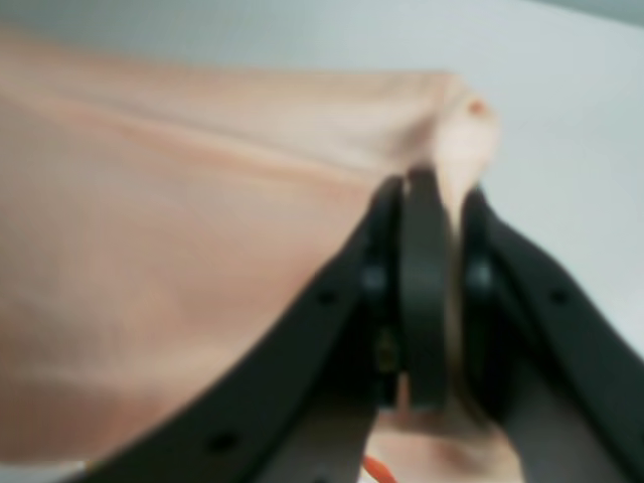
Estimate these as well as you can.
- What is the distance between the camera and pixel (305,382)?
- approx. 2.7 inches
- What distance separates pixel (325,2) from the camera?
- approx. 22.4 inches
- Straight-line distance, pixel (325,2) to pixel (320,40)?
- approx. 1.9 inches
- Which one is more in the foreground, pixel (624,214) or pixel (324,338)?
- pixel (324,338)
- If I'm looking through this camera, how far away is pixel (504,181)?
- approx. 17.5 inches
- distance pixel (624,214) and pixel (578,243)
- approx. 1.9 inches
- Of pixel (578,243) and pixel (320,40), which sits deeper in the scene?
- pixel (320,40)
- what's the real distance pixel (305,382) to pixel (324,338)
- approx. 0.4 inches
